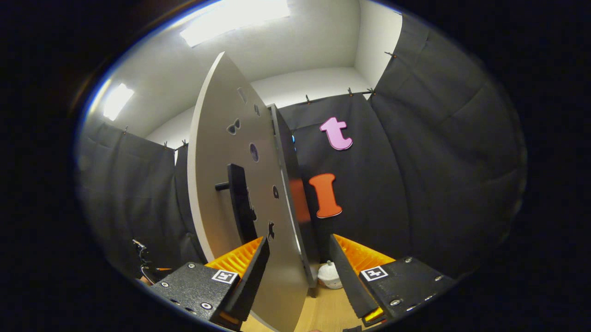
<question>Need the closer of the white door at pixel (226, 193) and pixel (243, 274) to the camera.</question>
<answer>Pixel (243, 274)</answer>
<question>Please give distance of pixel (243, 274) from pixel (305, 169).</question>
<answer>0.90 meters</answer>
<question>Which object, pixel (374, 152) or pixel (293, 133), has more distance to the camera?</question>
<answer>Pixel (293, 133)</answer>
